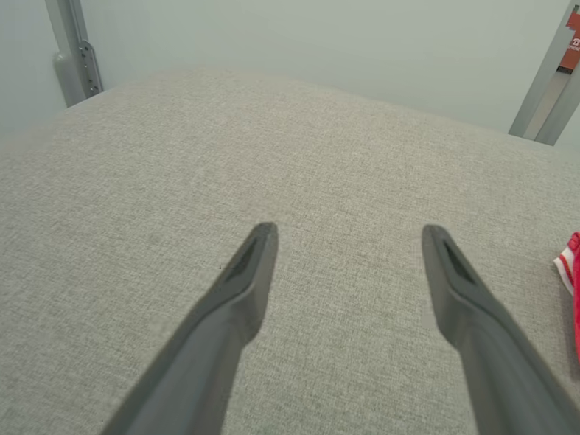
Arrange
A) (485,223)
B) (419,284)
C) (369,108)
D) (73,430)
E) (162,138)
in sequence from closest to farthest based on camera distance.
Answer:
(73,430)
(419,284)
(485,223)
(162,138)
(369,108)

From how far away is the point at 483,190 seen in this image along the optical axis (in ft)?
0.963

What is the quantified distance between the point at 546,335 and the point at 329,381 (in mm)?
134

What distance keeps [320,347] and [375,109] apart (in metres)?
0.322

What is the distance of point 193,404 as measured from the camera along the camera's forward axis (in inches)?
2.54

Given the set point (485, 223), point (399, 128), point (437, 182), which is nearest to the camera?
point (485, 223)

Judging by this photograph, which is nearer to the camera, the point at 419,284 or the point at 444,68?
the point at 419,284

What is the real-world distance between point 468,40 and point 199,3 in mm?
540

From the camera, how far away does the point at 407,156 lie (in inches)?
12.98

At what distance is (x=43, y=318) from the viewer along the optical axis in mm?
202

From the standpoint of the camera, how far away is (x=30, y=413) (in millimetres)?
170

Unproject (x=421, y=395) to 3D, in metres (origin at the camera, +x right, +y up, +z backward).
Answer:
(0.067, -0.090, -0.173)

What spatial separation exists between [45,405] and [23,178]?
0.185 meters

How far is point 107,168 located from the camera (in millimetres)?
298

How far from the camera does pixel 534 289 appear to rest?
21.5 cm

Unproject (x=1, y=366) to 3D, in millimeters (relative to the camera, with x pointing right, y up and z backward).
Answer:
(-137, -71, -184)

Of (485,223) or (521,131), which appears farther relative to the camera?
(521,131)

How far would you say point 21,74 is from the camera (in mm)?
741

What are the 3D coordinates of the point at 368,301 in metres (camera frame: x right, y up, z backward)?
(0.048, -0.050, -0.210)

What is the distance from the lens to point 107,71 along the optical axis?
92.4 cm

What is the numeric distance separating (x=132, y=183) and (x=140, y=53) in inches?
28.30

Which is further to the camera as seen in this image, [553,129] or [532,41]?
[553,129]

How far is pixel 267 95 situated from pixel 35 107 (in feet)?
2.027
